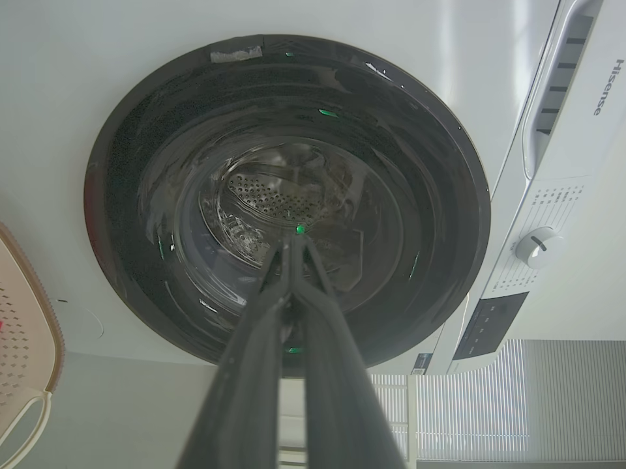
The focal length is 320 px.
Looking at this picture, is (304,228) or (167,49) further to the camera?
(304,228)

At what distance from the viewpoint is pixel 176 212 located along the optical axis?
420 millimetres

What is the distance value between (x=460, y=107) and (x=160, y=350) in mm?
631

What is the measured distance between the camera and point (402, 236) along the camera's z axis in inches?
16.73

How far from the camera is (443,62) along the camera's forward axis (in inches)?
12.20

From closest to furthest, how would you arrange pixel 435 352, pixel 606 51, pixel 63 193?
pixel 606 51, pixel 63 193, pixel 435 352

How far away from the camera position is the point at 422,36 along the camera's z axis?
29.9 cm

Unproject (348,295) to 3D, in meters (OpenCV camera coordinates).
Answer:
(0.055, 0.094, 0.504)

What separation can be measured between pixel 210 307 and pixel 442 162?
15.14 inches

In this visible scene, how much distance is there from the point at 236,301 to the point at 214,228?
0.398ft

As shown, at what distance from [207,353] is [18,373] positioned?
27.2 centimetres

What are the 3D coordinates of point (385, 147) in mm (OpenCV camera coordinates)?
(79, -96, 354)

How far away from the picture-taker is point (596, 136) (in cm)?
36.2

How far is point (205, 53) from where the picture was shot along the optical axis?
0.938 feet

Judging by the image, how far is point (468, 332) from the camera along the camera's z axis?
0.554m

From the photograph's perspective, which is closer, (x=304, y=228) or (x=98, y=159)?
(x=98, y=159)

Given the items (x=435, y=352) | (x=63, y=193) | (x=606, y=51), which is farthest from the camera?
(x=435, y=352)

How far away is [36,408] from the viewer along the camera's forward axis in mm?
420

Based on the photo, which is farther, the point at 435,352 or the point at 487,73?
the point at 435,352

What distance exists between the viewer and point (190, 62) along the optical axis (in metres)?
0.293

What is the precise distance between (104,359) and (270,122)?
0.778 meters

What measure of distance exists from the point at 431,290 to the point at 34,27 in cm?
55.0

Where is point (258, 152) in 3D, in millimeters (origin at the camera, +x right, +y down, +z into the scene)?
(-72, -108, 418)
